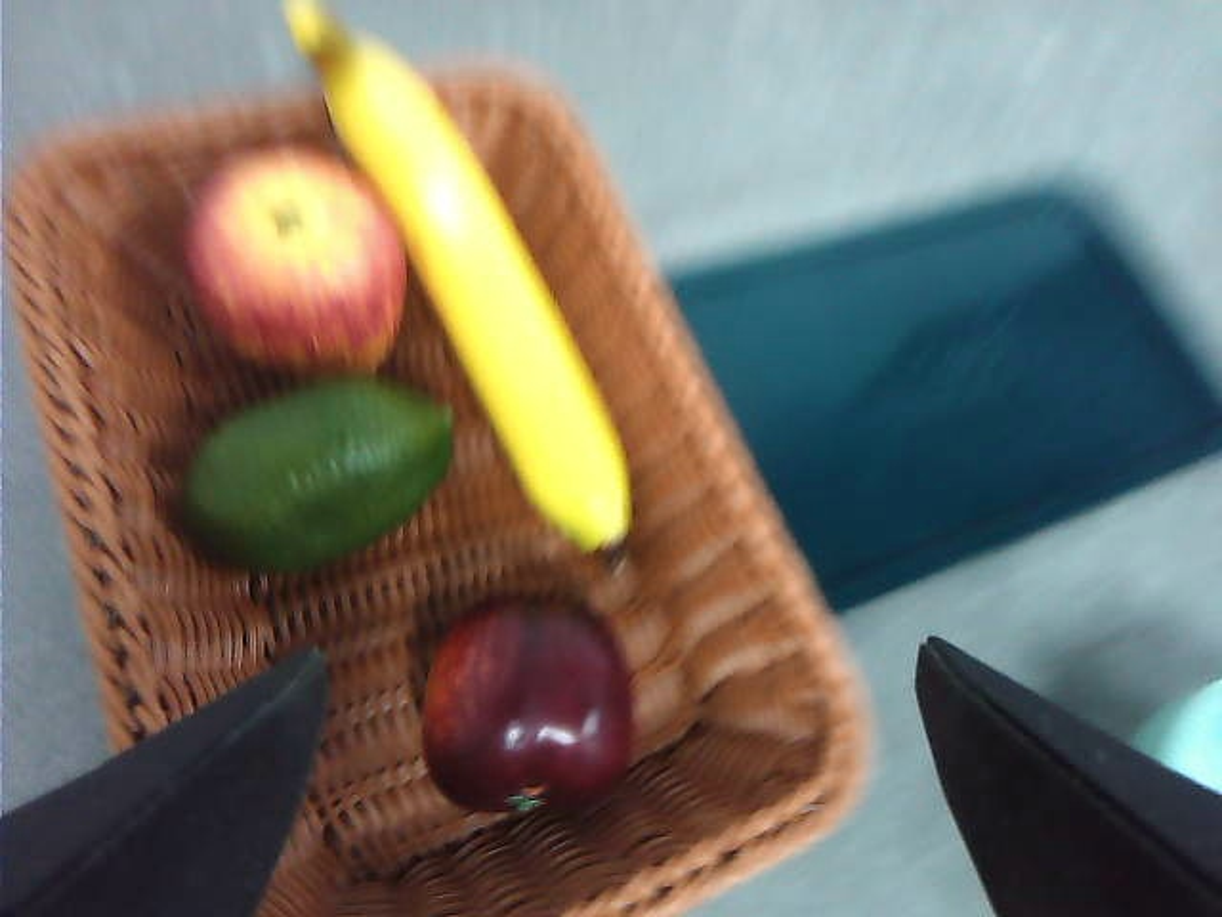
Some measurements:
Operator: To drag a selection box from the center of the green fruit near (316, 474) to the center of the banana near (480, 289) in top-origin pixel coordinates, would the y displacement be positive or negative?
Robot: negative
Operator: If I poke the left side of the plum near (529, 702), as seen in the image, does it move closer to the red-yellow apple near (298, 258)?
Robot: no
Operator: To make space for a caption beside the green fruit near (316, 474), away from the plum near (529, 702), should the image be padded on the left or right edge?
Robot: left
Operator: For a loop over y counting up from 0 in top-left-origin pixel coordinates, which is reached first, the green fruit near (316, 474) or the red-yellow apple near (298, 258)?
Robot: the red-yellow apple
